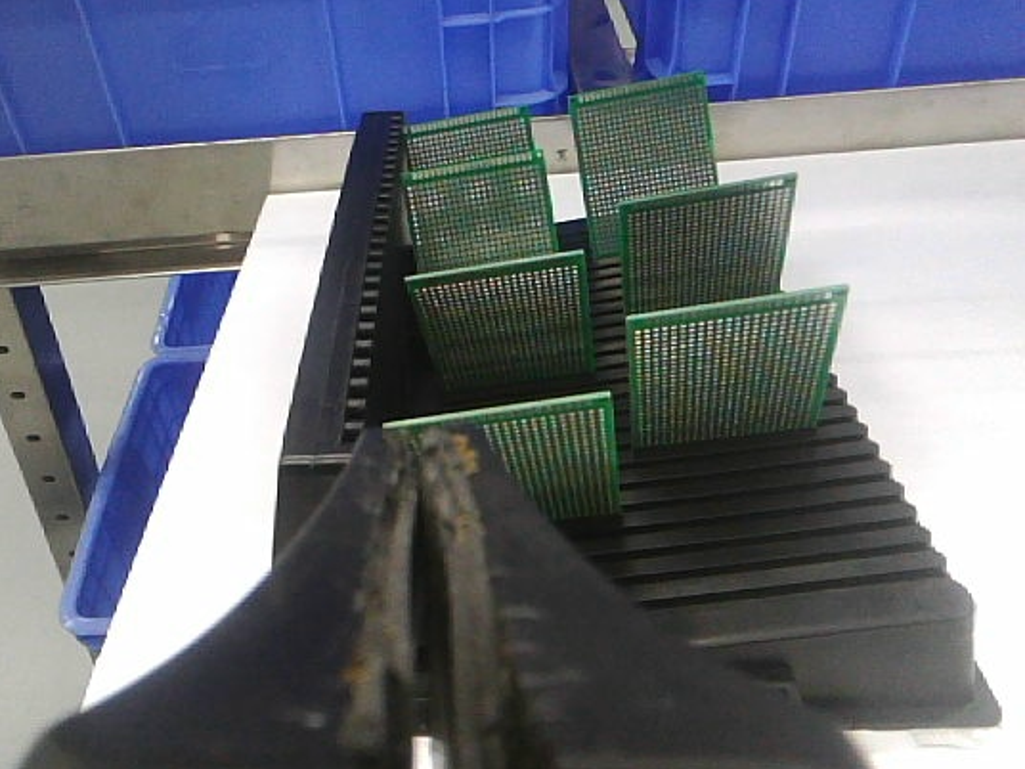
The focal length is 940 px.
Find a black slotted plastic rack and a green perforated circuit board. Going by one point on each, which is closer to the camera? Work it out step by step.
Black slotted plastic rack: pixel (781, 551), depth ≈ 27.6 cm
Green perforated circuit board: pixel (704, 245), depth ≈ 35.3 cm
Depths: 27.6 < 35.3
Closer: black slotted plastic rack
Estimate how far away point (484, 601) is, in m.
0.077
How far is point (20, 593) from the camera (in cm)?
133.4
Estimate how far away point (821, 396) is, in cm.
30.7
